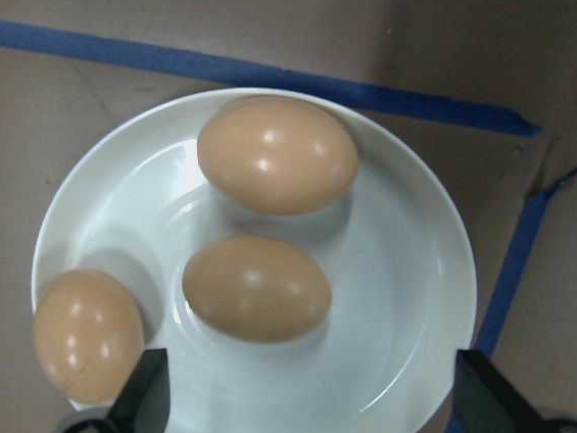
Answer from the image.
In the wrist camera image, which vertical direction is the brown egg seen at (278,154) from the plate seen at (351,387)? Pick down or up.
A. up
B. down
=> A
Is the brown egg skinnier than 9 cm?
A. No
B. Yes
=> B
